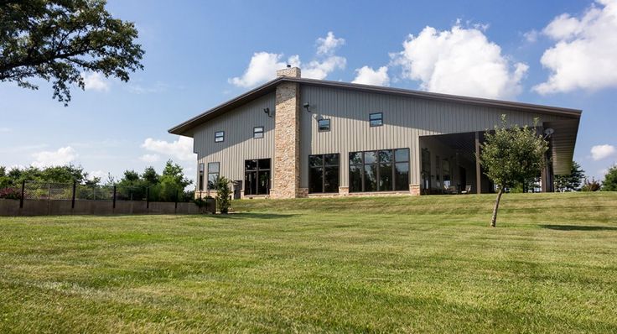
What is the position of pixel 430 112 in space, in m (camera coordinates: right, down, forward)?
(7.64, -3.39, 26.56)

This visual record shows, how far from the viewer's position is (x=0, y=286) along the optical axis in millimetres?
3479

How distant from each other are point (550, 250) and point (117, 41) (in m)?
18.7

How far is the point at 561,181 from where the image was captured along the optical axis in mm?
65625

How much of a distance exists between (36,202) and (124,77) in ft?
23.5

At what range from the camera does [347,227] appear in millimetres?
12359

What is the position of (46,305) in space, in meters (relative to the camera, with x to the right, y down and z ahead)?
(-1.85, 0.97, 2.99)

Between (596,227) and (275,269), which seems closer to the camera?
(275,269)

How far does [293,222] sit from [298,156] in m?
17.1

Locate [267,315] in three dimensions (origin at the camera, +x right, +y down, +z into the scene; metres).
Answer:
(-0.29, 1.04, 2.96)

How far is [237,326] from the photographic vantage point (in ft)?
8.94

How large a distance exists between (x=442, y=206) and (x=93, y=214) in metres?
15.8

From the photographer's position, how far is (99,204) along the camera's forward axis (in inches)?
720

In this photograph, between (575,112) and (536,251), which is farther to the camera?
(575,112)

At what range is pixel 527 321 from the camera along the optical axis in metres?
3.04

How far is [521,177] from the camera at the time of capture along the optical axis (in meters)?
14.0

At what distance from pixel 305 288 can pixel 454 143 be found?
1216 inches

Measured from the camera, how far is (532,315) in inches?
125

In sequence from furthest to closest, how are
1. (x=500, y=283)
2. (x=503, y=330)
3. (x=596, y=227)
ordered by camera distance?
(x=596, y=227), (x=500, y=283), (x=503, y=330)

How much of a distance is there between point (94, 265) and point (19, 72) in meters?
19.5

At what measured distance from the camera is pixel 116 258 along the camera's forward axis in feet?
17.6

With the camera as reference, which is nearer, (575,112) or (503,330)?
(503,330)

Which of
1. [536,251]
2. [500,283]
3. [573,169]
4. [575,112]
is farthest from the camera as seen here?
[573,169]
